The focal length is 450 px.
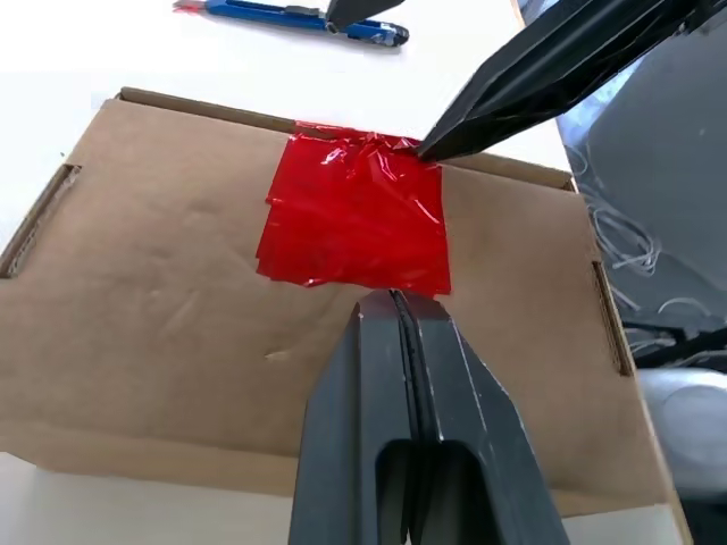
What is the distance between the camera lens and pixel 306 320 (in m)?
0.10

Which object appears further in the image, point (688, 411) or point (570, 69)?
point (688, 411)

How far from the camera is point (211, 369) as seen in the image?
0.304 feet

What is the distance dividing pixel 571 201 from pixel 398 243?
0.06 m

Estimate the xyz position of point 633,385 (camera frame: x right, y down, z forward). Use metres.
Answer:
(0.066, 0.027, 0.108)

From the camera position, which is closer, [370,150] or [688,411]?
[370,150]

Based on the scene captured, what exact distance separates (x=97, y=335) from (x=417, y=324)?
67mm

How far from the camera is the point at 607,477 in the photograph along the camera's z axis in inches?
3.74

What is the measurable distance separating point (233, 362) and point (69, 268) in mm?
46

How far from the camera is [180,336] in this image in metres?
0.10

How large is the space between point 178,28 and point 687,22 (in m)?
0.26

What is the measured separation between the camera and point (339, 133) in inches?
5.60

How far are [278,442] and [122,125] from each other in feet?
0.34

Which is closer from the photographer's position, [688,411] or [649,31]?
[649,31]

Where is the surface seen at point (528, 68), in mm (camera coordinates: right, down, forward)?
(43, -54, 116)

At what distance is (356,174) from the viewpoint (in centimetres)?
13.5

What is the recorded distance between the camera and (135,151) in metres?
0.12

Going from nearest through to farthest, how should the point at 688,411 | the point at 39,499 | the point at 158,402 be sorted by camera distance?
the point at 158,402 → the point at 39,499 → the point at 688,411

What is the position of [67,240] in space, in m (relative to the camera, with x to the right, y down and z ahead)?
(-0.072, -0.009, 0.108)

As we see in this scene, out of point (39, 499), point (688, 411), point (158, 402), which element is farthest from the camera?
point (688, 411)

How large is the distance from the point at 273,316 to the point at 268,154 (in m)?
0.06

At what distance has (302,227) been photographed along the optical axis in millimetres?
120

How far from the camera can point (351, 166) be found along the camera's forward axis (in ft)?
0.45
